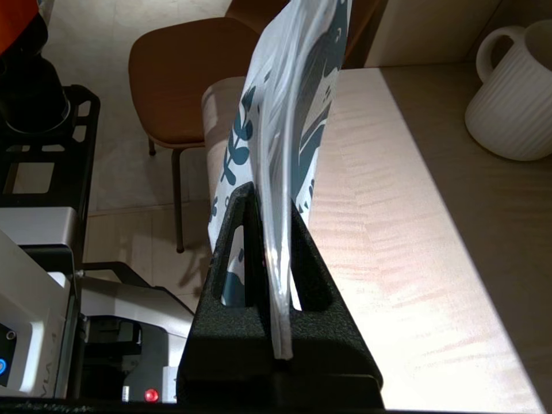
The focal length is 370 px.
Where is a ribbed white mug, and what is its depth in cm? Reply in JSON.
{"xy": [528, 92], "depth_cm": 31.7}
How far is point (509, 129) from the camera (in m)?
0.35
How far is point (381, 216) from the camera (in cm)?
33.7
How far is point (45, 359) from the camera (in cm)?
36.1
